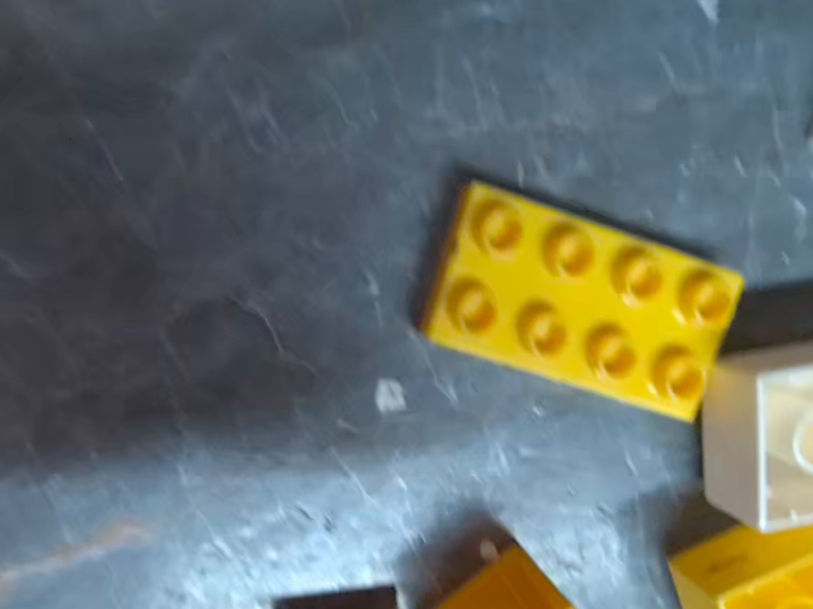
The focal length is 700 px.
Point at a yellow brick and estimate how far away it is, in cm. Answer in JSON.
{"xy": [555, 294], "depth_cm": 15.0}
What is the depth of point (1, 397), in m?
0.154
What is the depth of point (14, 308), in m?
0.151
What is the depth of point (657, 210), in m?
0.158
